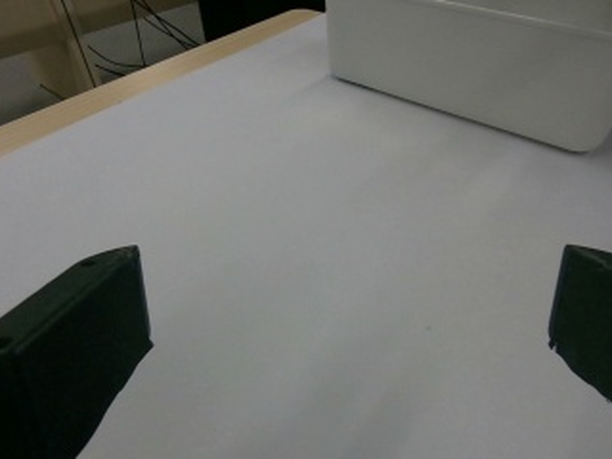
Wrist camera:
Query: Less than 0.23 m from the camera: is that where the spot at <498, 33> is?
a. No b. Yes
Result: a
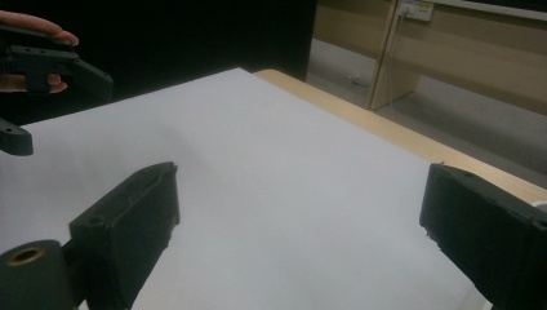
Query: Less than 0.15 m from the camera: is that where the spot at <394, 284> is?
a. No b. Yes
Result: a
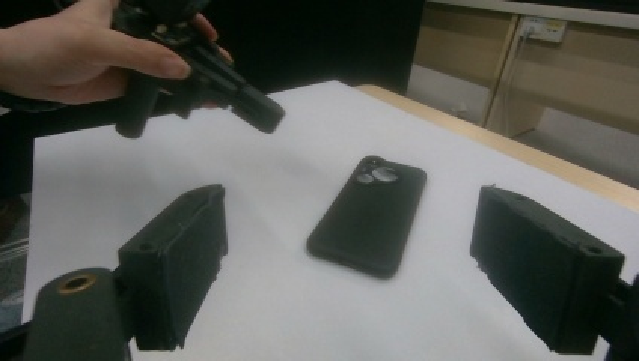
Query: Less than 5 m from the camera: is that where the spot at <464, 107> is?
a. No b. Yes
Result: b
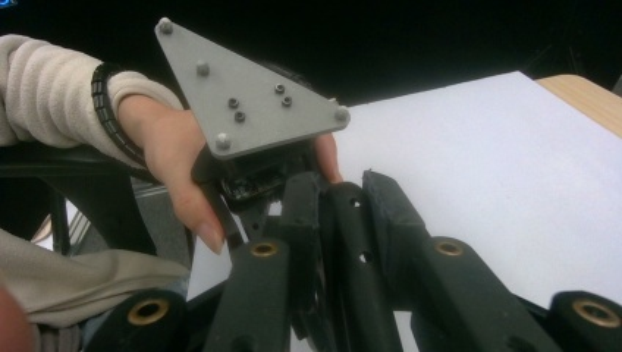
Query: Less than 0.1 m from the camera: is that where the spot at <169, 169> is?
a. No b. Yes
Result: a
